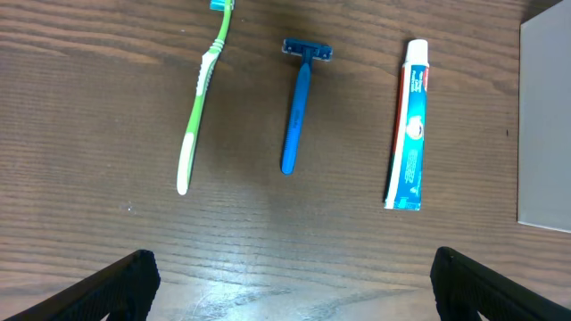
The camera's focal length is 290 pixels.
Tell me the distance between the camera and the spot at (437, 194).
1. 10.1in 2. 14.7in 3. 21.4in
1. 10.1in
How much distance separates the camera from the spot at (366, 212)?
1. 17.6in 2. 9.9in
2. 9.9in
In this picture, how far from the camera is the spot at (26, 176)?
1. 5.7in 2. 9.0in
2. 9.0in
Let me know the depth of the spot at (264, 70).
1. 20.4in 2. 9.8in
2. 9.8in
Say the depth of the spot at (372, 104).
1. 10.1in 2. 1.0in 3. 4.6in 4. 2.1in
1. 10.1in
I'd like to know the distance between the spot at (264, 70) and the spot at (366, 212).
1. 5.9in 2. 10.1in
1. 5.9in
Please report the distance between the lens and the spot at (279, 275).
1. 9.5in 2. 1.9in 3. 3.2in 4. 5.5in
1. 9.5in
